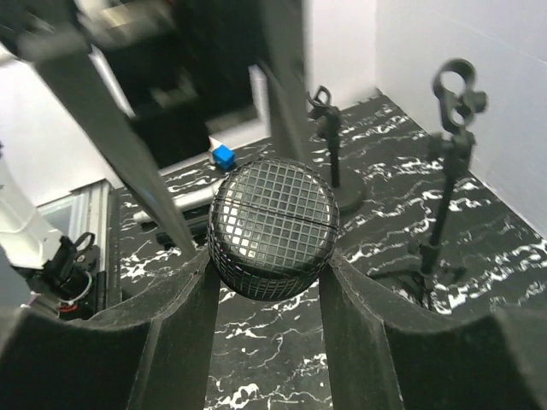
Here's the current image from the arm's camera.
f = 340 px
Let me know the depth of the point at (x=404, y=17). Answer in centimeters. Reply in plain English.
In camera coordinates, the point at (x=404, y=17) has a depth of 67.5 centimeters.
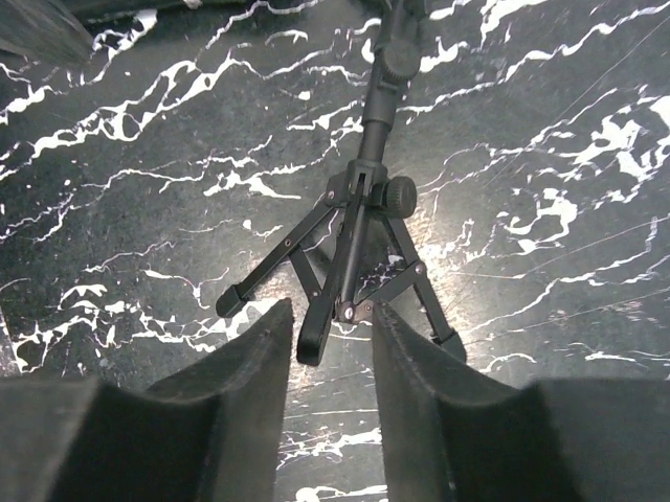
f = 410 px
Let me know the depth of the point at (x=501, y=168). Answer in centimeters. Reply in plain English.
In camera coordinates, the point at (x=501, y=168) has a depth of 25.0 centimeters.
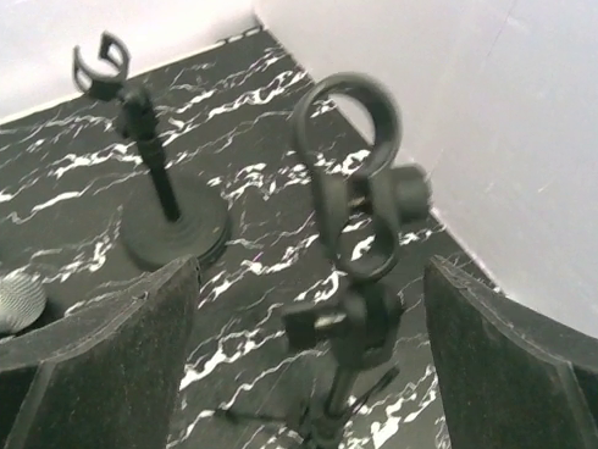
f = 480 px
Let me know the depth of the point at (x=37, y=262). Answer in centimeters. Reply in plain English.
In camera coordinates, the point at (x=37, y=262) has a depth of 49.1 centimeters.
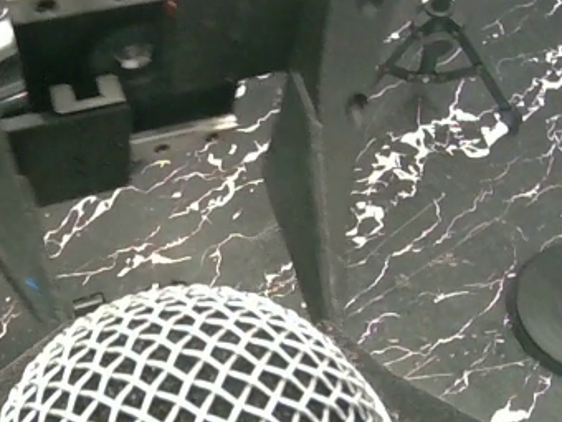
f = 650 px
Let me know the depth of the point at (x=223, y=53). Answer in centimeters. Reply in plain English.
In camera coordinates, the point at (x=223, y=53) has a depth of 19.5 centimeters.
